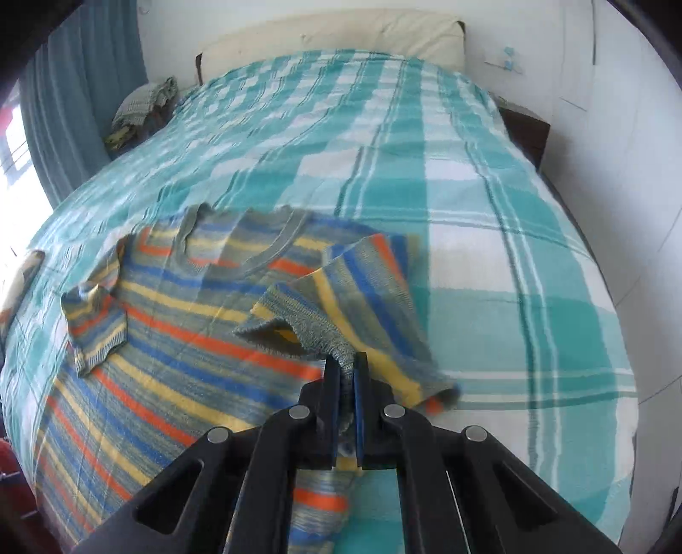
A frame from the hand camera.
1. Need the farther of the spot at pixel (464, 251) and the spot at pixel (183, 104) from the camera.
The spot at pixel (183, 104) is farther.
2. the depth at the spot at pixel (214, 121)? Measure in m. Roughly is fine.
The camera is 0.82 meters from the spot at pixel (214, 121).
3. Which has more distance from the camera: the spot at pixel (432, 194) or the spot at pixel (524, 295)?
The farther one is the spot at pixel (432, 194).
4. Estimate the camera's range to the spot at pixel (259, 73). Measure in m. Roughly is fine.
I'd estimate 0.97 meters.
5. What depth does the camera see the spot at pixel (152, 369) at? Measure in m. Roughly is fine.
It's 0.18 meters away.
6. Can you measure the spot at pixel (432, 194) to the spot at pixel (183, 104)? Measure in m. Roughly is fine.
Around 1.98 meters, point to point.
